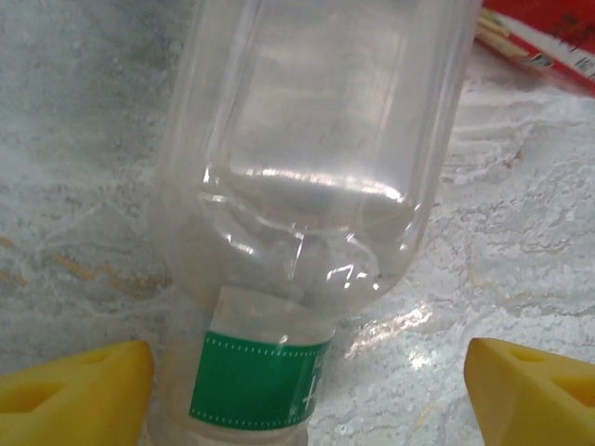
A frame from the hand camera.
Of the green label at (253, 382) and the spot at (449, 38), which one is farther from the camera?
The spot at (449, 38)
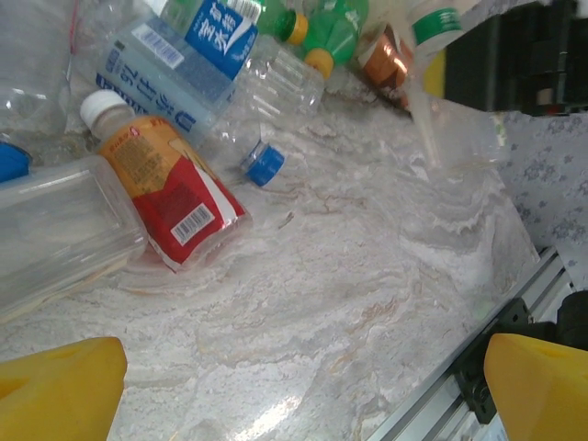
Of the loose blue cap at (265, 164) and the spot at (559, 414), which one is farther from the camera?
The loose blue cap at (265, 164)
